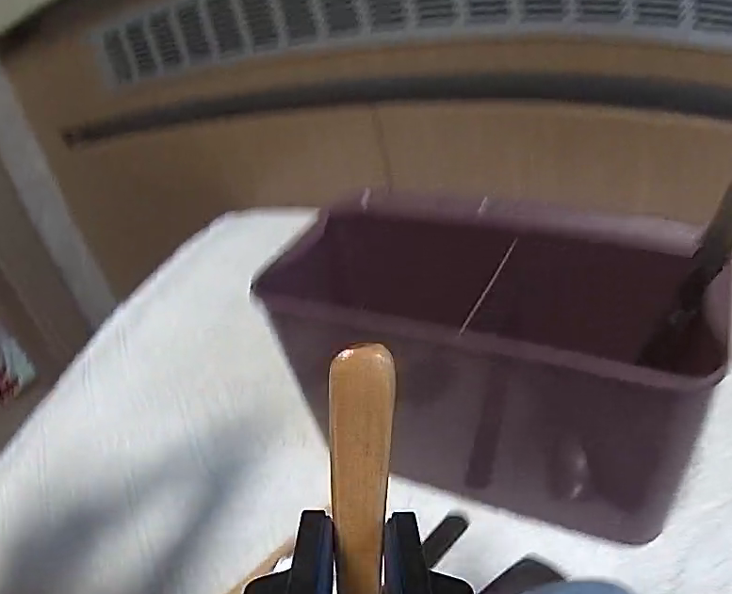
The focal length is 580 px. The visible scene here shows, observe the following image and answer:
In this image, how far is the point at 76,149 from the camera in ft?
2.139

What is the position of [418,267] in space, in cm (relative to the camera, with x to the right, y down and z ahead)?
(2.5, -1.4, 28.0)

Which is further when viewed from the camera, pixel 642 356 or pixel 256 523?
pixel 256 523

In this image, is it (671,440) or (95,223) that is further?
(95,223)

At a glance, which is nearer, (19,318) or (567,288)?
(567,288)

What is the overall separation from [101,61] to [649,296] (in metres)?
0.570

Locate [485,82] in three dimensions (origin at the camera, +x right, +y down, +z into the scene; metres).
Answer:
(0.085, -0.155, 0.390)

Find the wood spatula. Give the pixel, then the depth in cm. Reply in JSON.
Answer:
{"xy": [358, 482], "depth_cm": 9.2}

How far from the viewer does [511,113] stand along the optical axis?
39.9 cm

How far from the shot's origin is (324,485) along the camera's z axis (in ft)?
0.928

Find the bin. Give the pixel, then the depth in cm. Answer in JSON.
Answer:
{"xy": [511, 380], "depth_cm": 18.9}

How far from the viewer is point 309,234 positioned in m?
0.276

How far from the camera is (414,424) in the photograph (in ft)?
0.769

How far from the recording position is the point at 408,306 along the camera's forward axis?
29.5 centimetres

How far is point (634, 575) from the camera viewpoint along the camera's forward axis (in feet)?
0.671

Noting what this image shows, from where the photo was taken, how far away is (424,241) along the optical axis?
0.891 feet

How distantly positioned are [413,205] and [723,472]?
7.83 inches

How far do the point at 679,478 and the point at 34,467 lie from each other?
380mm

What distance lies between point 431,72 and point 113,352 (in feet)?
1.043
